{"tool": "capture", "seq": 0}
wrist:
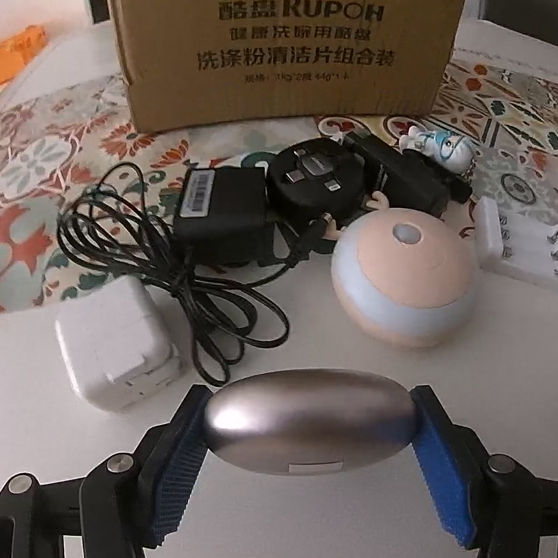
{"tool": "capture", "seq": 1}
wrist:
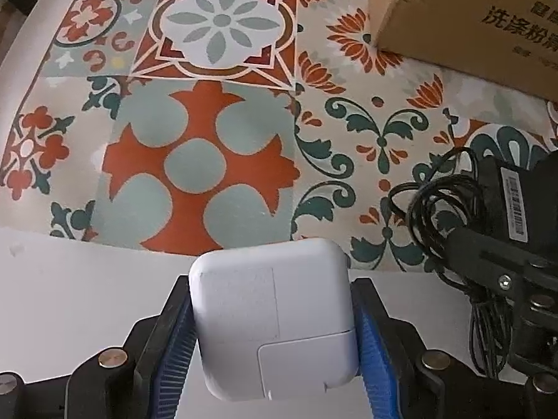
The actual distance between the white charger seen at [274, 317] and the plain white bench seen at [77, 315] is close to 0.100 metres.
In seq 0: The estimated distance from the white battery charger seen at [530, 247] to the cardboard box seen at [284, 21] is 0.205 metres.
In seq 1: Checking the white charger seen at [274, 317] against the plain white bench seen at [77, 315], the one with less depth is the white charger.
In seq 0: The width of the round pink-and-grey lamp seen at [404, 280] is 0.067 metres.
